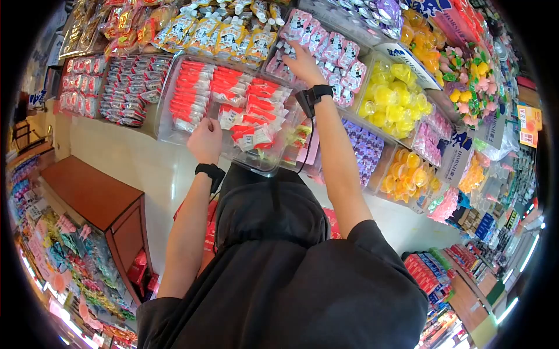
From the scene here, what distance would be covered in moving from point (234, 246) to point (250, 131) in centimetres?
31.5

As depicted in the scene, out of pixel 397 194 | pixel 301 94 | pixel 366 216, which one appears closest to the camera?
pixel 366 216

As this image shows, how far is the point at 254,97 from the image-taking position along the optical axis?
0.468m

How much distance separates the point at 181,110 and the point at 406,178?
34.16 inches

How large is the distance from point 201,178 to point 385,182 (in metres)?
0.714

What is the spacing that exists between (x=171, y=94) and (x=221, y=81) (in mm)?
158

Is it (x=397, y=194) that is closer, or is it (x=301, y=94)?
(x=301, y=94)

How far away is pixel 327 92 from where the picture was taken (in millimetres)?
344

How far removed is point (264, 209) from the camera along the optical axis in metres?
0.468

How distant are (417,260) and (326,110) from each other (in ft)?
10.172

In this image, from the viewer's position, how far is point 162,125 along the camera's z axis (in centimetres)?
44.2

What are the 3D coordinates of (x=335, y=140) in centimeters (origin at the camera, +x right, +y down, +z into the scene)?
(11.7, -6.1, 34.5)

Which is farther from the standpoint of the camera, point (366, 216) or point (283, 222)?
point (283, 222)

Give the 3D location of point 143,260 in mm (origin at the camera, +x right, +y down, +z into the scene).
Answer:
(-1570, 1057, 1451)

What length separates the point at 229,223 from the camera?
1.468 ft

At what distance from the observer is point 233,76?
0.425m

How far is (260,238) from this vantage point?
0.376 metres

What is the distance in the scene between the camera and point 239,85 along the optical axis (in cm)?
44.4

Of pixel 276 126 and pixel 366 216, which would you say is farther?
pixel 276 126

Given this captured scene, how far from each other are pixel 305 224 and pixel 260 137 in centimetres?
27.3

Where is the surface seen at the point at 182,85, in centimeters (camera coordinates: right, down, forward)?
(-27.5, -24.7, 42.0)

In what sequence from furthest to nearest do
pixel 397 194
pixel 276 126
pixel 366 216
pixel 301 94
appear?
pixel 397 194 > pixel 276 126 > pixel 301 94 > pixel 366 216

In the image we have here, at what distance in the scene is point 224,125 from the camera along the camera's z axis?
52.1cm
